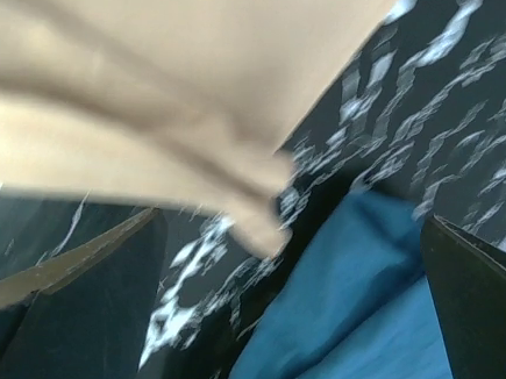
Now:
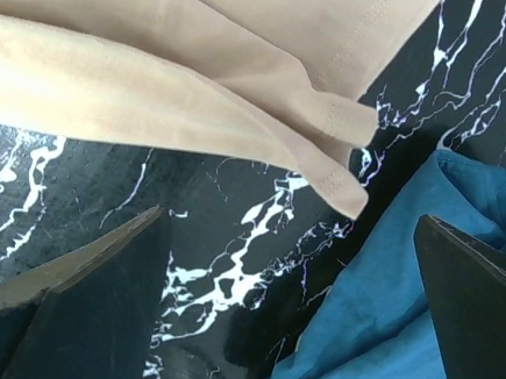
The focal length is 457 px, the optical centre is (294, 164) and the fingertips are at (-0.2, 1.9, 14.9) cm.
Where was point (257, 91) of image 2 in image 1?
[187, 143]
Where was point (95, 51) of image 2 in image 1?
[33, 110]
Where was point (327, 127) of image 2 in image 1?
[251, 174]
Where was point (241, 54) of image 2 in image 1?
[171, 109]
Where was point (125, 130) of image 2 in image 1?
[59, 180]
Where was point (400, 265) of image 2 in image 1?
[322, 297]
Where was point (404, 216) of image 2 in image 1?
[324, 252]
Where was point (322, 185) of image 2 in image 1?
[249, 224]
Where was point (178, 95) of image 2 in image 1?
[112, 150]
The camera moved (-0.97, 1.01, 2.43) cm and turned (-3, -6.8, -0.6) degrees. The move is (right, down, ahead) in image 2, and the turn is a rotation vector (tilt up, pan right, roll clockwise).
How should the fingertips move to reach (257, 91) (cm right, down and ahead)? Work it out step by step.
Same point in image 1: (187, 143)
Lens distortion: small
With the camera's turn undone = (187, 143) rotated by (3, 6.8, 0.6) degrees = (243, 119)
Disparity in y = 119 − 91 = 28 px
Pixels from centre = 119 − 164 = -45 px
Depth = (focal length × move down − pixels from centre × move ahead) ÷ disparity = (457 × 1.01 − (-45) × 2.43) ÷ 28 = (461.57 − (-109.35)) ÷ 28 = 570.92 ÷ 28 = 20.4 cm
Right of the camera = (x − centre x) × depth ÷ focal length = (257 − 294) × 20.4 ÷ 457 = -1.7 cm
Down from the camera = (y − centre y) × depth ÷ focal length = (91 − 164) × 20.4 ÷ 457 = -3.3 cm
From the fingertips = (right, down, depth) − fingertips = (-1.7, -3.3, 20.4) − (-0.2, 1.9, 14.9) = (-1.5, -5.2, 5.5) cm
Would the fingertips close on that exact spot? no
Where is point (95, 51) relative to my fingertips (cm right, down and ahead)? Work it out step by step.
Same point in image 1: (33, 110)
Lens distortion: small
With the camera's turn undone = (33, 110) rotated by (3, 6.8, 0.6) degrees = (100, 87)
Disparity in y = 87 − 51 = 36 px
Pixels from centre = 87 − 164 = -77 px
Depth = (focal length × move down − pixels from centre × move ahead) ÷ disparity = (457 × 1.01 − (-77) × 2.43) ÷ 36 = (461.57 − (-187.11)) ÷ 36 = 648.68 ÷ 36 = 18.0 cm
Right of the camera = (x − centre x) × depth ÷ focal length = (95 − 294) × 18.0 ÷ 457 = -7.8 cm
Down from the camera = (y − centre y) × depth ÷ focal length = (51 − 164) × 18.0 ÷ 457 = -4.5 cm
From the fingertips = (right, down, depth) − fingertips = (-7.8, -4.5, 18.0) − (-0.2, 1.9, 14.9) = (-7.6, -6.4, 3.1) cm
Would the fingertips close on that exact spot? no
